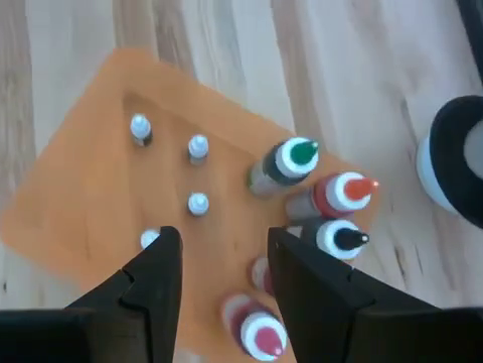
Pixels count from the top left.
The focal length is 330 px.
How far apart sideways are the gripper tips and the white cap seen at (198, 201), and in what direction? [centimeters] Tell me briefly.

Best guess: 0.7 centimetres left.

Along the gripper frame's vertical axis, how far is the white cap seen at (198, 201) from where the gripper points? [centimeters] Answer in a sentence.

The gripper should go 5.8 centimetres down.

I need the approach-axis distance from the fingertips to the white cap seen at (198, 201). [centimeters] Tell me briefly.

Still 16.4 centimetres.

